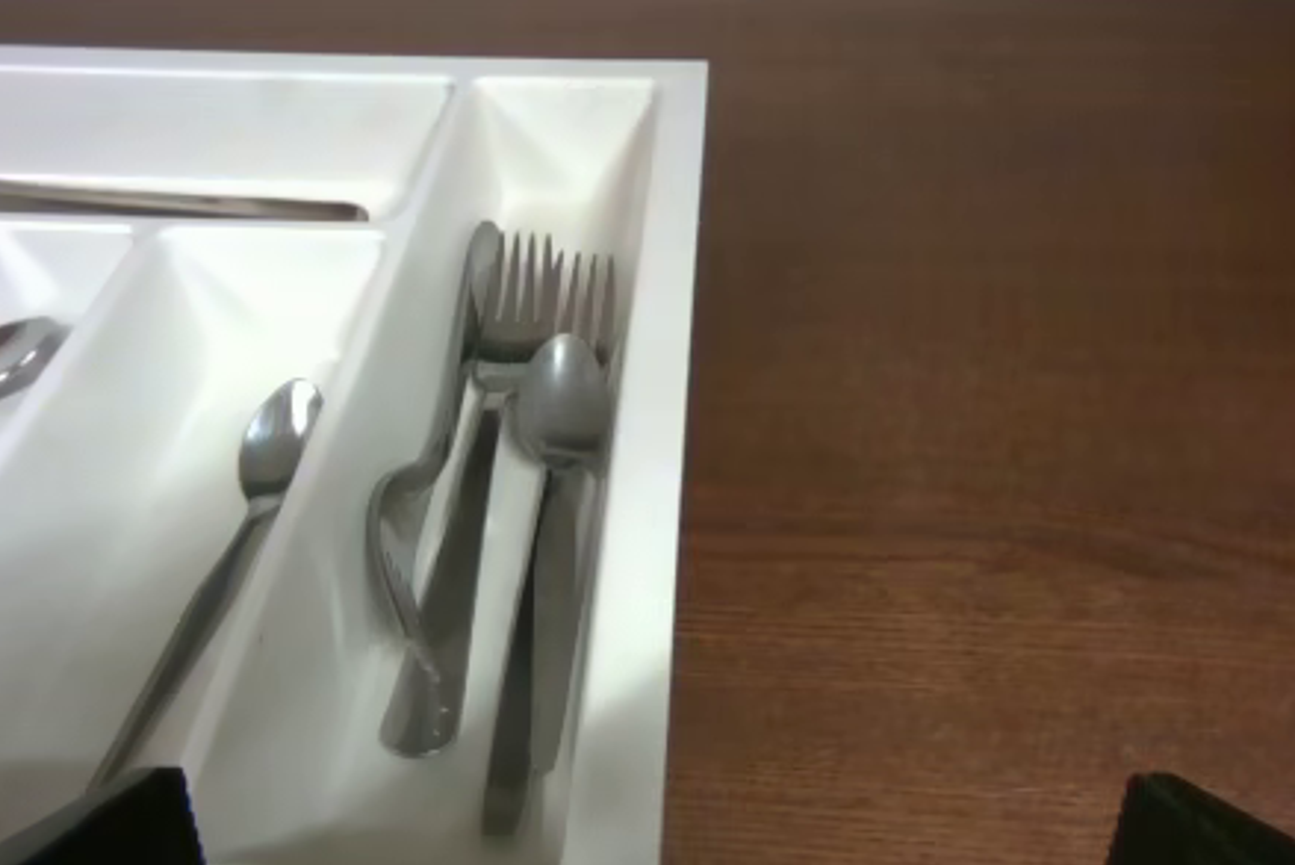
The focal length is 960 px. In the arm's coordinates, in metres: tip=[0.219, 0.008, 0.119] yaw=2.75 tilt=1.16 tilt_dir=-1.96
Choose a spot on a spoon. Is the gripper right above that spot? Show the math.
Spoon: pixel (559, 408)
Spot straight below the gripper: below the image
Error right in the image ≈ -0.028 m
Error up in the image ≈ 0.171 m
Image right, in the arm's axes = (cos(yaw), sin(yaw)) = (cos(2.75), sin(2.75)) = (-0.924, 0.382)
Image up, in the arm's axes = (-sin(yaw), cos(yaw)) = (-0.382, -0.924)
Move = error right × image right + error up × image up = -0.028 × (-0.924, 0.382) + 0.171 × (-0.382, -0.924) = (-0.039, -0.169) m
New position = tip + move = (0.219, 0.008) + (-0.039, -0.169) = (0.180, -0.161) m
Length of the move = √((-0.039)² + (-0.169)²) = 0.173 m
Lined up (within 0.02 m)? 0.173 ≥ 0.02, so no
